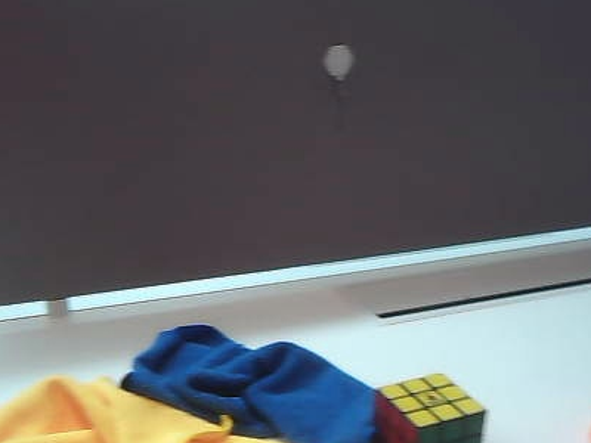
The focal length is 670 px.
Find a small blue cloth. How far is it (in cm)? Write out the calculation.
Location: (279, 392)
Opposite edges: (242, 432), (262, 348)
Span in pixels = √((262 − 242)² + (432 − 348)²) = 86 px
True span ≈ 7.2 cm
Depth = focal length × true span / span in pixels = 670 × 7.2 / 86 = 56.1 cm
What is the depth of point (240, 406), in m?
0.512
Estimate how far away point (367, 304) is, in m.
0.756
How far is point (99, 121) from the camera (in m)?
0.646
